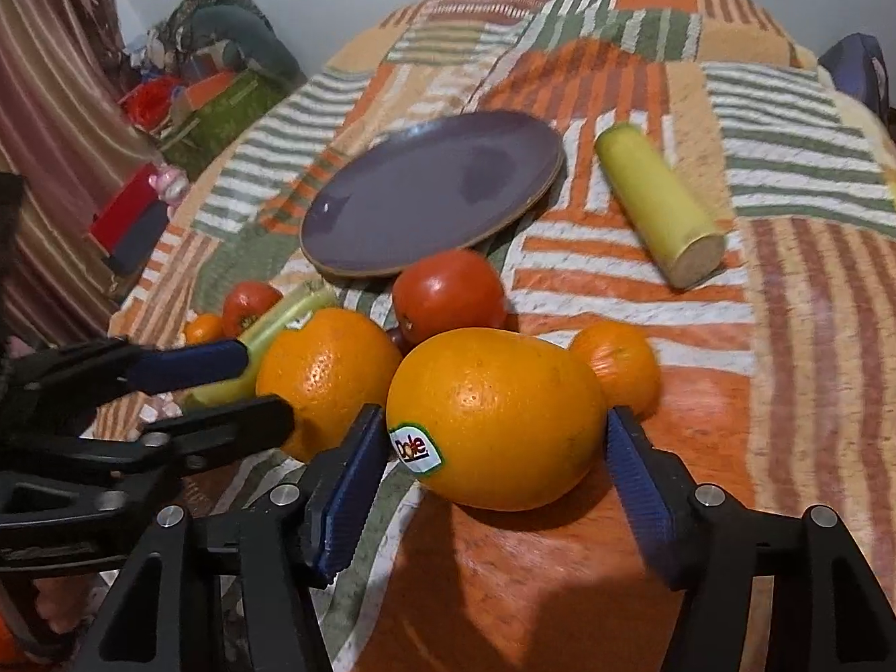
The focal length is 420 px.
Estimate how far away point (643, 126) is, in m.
0.252
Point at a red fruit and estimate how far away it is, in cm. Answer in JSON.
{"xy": [451, 289], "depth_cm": 16.6}
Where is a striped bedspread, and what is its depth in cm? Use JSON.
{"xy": [839, 368], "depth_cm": 13.0}
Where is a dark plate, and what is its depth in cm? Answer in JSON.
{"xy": [451, 180], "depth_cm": 28.2}
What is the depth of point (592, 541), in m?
0.113
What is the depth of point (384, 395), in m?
0.147
